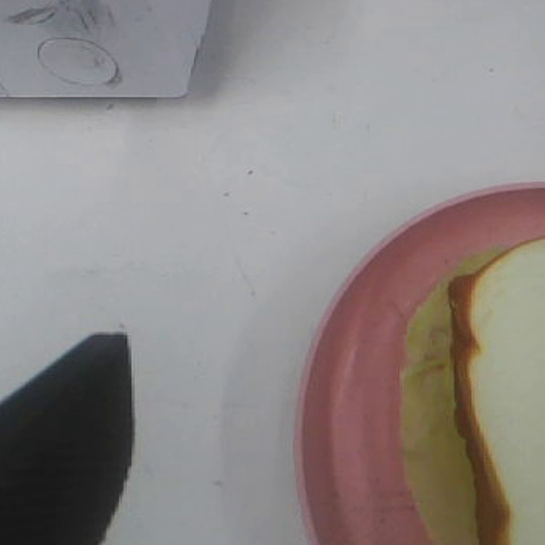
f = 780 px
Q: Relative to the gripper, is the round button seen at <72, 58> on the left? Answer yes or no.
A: Yes.
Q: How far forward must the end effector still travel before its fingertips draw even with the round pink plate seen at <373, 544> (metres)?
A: 0.132 m.
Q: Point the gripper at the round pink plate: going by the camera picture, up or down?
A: Down.
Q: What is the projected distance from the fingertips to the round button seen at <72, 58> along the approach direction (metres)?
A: 0.268 m.
